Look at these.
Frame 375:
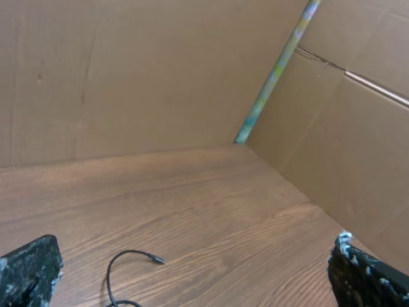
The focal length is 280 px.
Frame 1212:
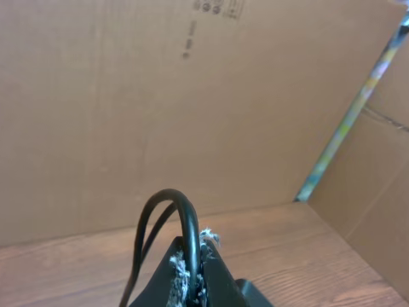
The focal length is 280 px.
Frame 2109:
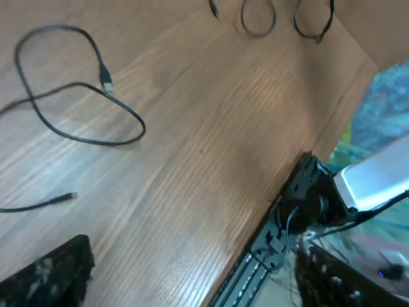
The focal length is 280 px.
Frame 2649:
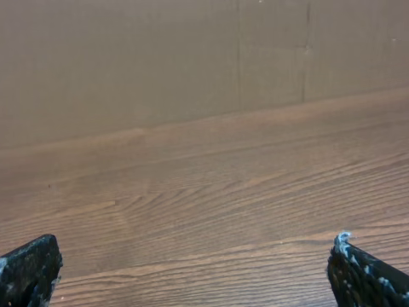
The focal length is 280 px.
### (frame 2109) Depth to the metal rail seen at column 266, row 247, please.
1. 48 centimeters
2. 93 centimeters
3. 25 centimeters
1

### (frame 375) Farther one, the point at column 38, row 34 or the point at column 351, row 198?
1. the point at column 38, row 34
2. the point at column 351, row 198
2

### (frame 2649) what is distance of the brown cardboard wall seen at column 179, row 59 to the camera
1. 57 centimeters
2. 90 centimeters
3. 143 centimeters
1

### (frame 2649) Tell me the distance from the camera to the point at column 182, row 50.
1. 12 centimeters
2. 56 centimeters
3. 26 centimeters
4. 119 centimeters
2

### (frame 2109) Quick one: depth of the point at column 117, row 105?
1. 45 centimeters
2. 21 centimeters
1

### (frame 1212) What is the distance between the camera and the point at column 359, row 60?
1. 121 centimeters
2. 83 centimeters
2

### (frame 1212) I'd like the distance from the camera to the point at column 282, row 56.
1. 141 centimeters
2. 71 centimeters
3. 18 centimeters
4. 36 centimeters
2

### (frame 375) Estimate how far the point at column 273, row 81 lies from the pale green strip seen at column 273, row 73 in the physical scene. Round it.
4 centimeters.

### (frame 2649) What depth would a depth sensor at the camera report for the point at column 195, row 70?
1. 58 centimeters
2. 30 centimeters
1

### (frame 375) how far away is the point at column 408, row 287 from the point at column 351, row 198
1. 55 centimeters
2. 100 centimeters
2

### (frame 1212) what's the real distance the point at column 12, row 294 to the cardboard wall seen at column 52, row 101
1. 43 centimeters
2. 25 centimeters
1

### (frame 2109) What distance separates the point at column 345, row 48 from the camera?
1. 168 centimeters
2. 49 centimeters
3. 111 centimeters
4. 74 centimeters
4

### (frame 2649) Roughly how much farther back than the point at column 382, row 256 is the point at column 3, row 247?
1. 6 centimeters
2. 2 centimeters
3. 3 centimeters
1

